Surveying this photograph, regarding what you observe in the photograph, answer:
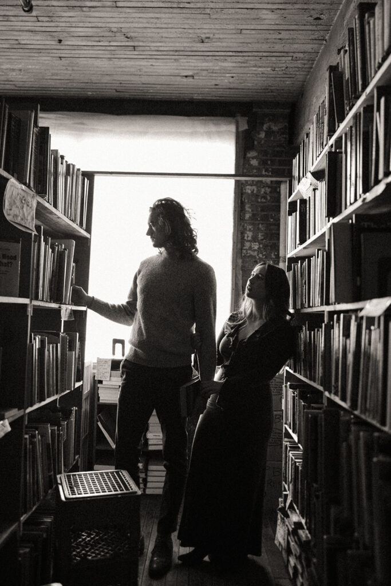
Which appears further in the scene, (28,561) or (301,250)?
(301,250)

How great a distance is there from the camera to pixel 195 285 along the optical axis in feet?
7.43

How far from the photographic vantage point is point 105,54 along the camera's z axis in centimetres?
292

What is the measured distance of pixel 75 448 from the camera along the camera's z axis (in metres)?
2.74

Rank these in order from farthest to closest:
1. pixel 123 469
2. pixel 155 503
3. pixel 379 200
pixel 155 503
pixel 123 469
pixel 379 200

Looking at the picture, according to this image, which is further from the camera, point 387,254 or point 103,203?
point 103,203

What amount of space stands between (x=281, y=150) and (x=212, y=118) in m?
0.55

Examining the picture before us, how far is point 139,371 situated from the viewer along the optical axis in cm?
224

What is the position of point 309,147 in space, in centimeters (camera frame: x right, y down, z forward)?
(55, -70, 232)

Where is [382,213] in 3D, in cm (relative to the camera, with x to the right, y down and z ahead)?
(59, -25, 152)

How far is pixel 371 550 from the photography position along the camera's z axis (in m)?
1.14

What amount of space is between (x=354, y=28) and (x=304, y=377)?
1.39 metres

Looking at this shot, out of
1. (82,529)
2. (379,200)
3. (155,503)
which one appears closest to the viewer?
(379,200)

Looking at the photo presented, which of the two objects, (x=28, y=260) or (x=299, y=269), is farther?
(x=299, y=269)

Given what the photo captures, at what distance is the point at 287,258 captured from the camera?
283 cm

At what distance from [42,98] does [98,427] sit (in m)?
2.42

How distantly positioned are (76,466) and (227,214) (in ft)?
6.31

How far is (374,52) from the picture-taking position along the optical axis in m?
1.36

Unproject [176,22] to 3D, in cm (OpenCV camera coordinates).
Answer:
(-10, -145, 257)

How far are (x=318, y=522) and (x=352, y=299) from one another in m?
0.76

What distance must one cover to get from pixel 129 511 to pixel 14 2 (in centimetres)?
246

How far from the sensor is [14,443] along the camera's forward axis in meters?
1.83

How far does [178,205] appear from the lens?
7.73 ft
